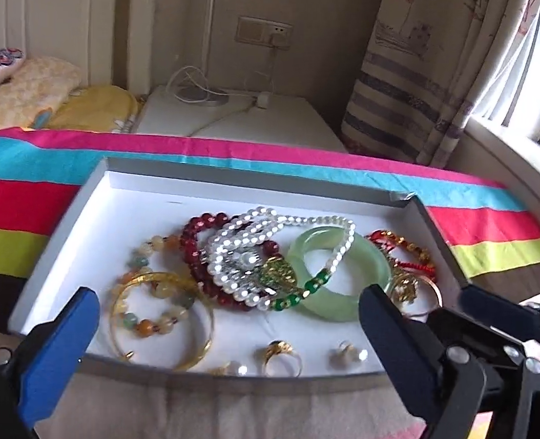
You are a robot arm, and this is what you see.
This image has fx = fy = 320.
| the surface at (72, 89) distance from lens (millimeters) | 718 |
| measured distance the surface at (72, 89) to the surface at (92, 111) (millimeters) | 147 |
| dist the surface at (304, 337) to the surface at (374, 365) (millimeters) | 49 |
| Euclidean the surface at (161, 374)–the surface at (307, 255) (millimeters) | 142 |
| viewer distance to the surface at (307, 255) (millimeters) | 237 |
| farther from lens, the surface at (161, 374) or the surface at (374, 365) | surface at (374, 365) |
